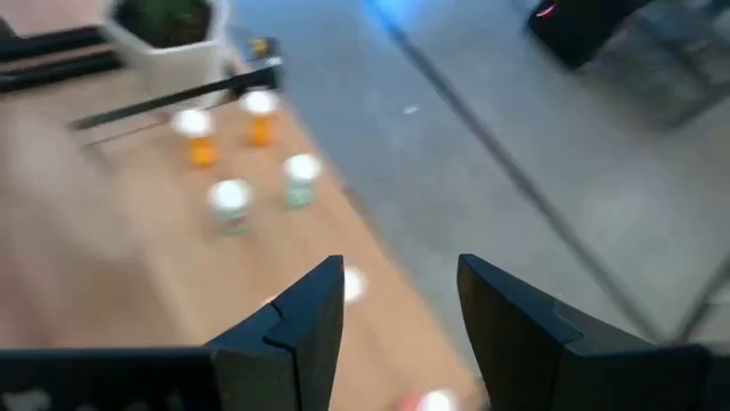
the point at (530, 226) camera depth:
174 cm
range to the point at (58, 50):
53 cm
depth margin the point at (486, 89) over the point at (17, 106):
161 cm
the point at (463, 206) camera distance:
169 cm
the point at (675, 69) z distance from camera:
270 cm
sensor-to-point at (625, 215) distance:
194 cm
